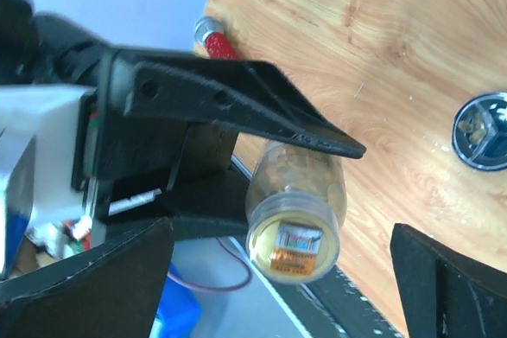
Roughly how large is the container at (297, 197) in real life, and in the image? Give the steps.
Real size ≈ 6.6 cm
Edges: (283, 281), (305, 148)
Apparent size = √((305 - 283)² + (281 - 148)²) = 135 px
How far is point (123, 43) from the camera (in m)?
0.684
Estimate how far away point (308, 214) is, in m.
0.149
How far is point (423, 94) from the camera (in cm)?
40.9
